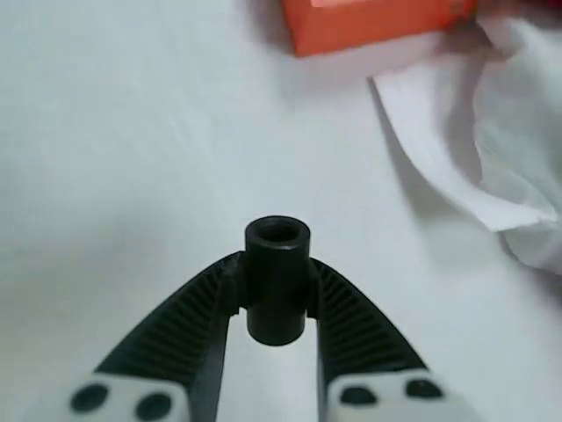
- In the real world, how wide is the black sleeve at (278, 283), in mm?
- That'd be about 21 millimeters.
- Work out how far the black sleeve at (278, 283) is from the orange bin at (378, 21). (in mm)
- 153 millimeters or so.
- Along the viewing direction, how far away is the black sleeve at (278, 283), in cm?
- Estimated at 12 centimeters.
